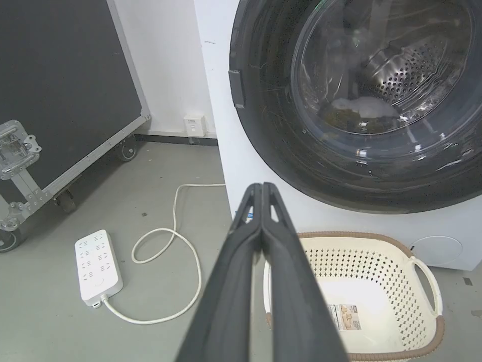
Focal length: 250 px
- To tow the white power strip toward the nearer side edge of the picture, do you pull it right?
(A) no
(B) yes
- (A)
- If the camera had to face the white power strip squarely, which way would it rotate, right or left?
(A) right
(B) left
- (B)
